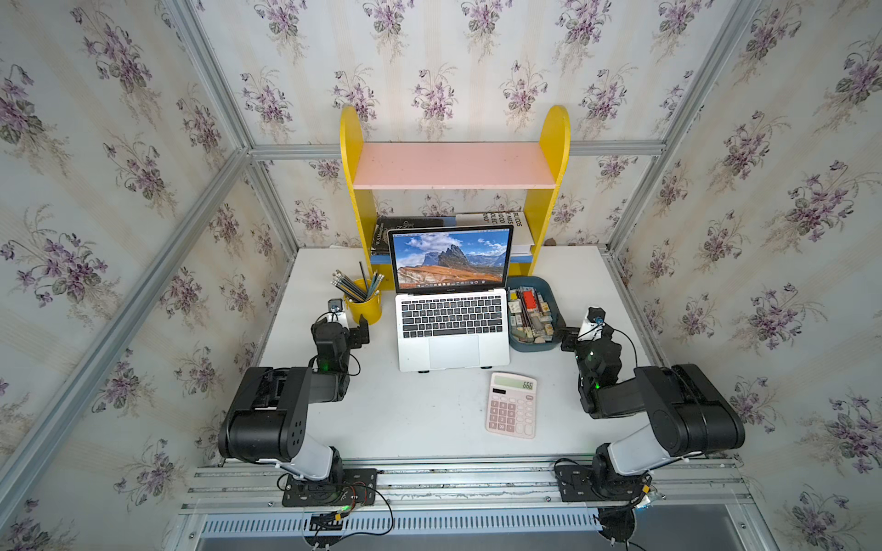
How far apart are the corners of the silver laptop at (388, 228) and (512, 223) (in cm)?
29.3
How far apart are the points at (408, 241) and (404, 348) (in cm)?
30.3
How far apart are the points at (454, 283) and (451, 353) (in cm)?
19.3
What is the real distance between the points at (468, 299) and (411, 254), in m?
0.209
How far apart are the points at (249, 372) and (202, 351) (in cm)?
42.1
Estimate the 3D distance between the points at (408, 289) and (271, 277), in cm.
52.6
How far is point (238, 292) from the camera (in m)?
0.945
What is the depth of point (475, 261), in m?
0.859
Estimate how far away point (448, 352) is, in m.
0.920
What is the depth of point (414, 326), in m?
0.912
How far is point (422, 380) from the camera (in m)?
0.910
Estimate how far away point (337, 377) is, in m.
0.697
